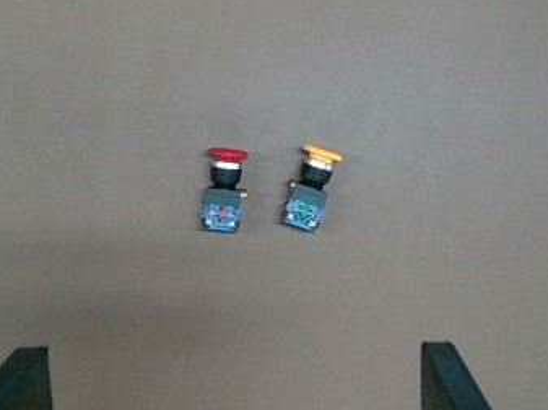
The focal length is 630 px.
### Distance of the red-capped button from the lens, in millimeters?
Approx. 594mm.

### Does the red-capped button appear on the left or right relative to the tool tip?
Left.

